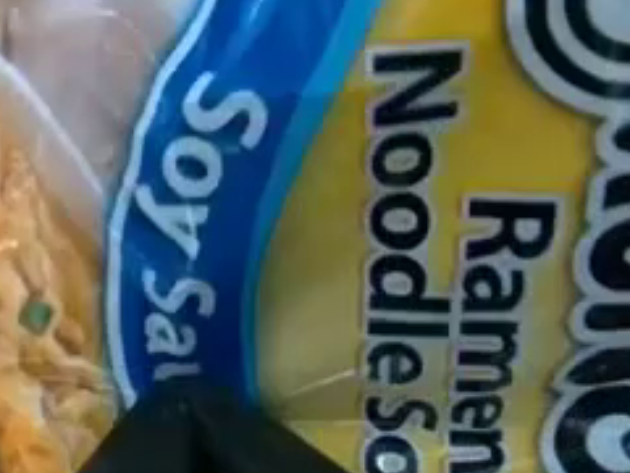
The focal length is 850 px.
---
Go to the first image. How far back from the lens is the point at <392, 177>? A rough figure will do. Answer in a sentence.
Judging by eye, the point at <392, 177> is 4 in from the camera.
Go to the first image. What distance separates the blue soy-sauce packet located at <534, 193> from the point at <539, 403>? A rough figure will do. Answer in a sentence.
In the real scene, the blue soy-sauce packet located at <534, 193> and the point at <539, 403> are separated by 1 in, point to point.
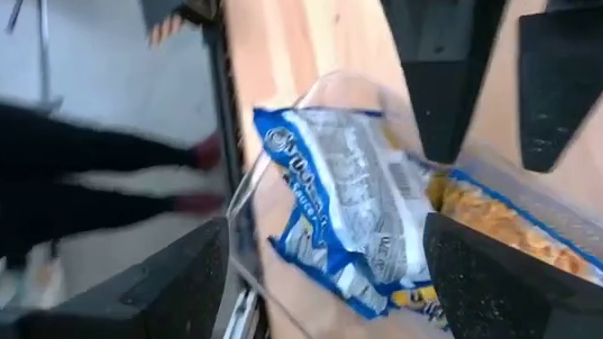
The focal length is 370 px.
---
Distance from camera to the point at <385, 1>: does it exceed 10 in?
no
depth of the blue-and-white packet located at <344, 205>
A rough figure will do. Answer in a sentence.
From the lens, the blue-and-white packet located at <344, 205> is about 7 in away.
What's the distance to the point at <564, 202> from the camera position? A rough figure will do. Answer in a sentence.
The range from the camera to the point at <564, 202> is 10 in.
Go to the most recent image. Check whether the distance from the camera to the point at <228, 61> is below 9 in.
no
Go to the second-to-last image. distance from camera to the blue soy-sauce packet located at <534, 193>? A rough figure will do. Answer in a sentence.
The image puts the blue soy-sauce packet located at <534, 193> at a depth of 4 in.
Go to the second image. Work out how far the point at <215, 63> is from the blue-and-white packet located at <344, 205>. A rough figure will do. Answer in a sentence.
The actual distance between the point at <215, 63> and the blue-and-white packet located at <344, 205> is close to 11 in.
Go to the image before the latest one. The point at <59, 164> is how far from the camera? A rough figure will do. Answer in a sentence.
From the lens, the point at <59, 164> is about 4 in away.
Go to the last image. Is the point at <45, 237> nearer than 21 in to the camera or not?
no
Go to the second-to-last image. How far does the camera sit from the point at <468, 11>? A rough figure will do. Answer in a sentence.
Along the camera's viewing axis, the point at <468, 11> is 3 in out.
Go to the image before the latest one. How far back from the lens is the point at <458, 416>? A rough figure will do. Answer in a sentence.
The camera sees the point at <458, 416> at a depth of 4 in.
